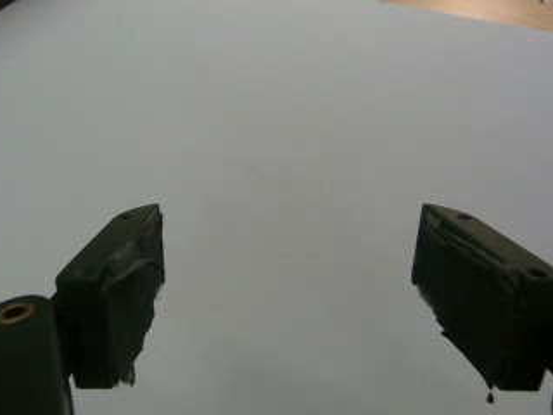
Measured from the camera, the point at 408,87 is 0.287m away.
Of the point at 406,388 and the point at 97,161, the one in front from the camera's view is the point at 406,388.
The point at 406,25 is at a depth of 0.338m.
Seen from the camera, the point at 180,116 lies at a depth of 0.263m.
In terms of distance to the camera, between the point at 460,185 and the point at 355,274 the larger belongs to the point at 460,185.
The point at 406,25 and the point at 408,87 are 0.089m apart.
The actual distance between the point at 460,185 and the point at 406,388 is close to 0.127m.
